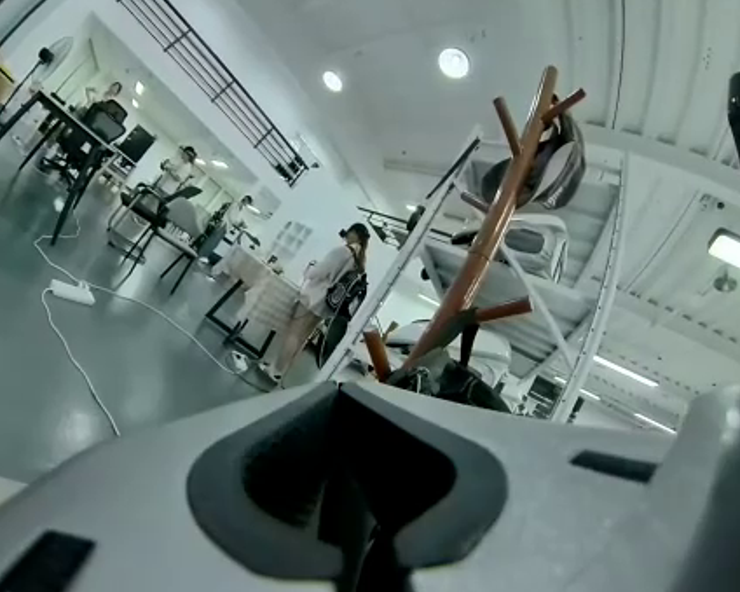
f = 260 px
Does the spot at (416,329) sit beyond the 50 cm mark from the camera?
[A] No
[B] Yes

B

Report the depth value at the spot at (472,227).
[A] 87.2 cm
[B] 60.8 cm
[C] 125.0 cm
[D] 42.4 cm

A

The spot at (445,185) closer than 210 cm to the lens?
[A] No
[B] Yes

B

